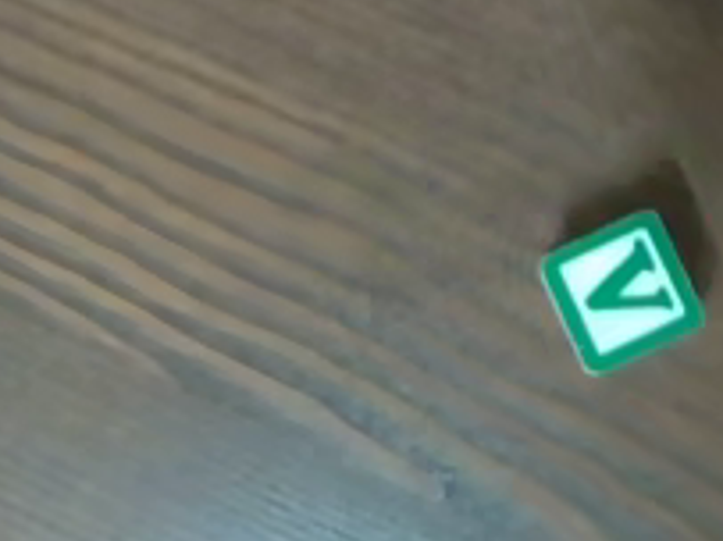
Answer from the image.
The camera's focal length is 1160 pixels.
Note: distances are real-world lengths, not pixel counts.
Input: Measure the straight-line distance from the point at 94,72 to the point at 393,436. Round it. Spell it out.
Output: five inches
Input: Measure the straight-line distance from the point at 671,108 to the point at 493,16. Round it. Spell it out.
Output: two inches
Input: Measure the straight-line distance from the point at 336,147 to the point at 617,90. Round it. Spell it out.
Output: three inches
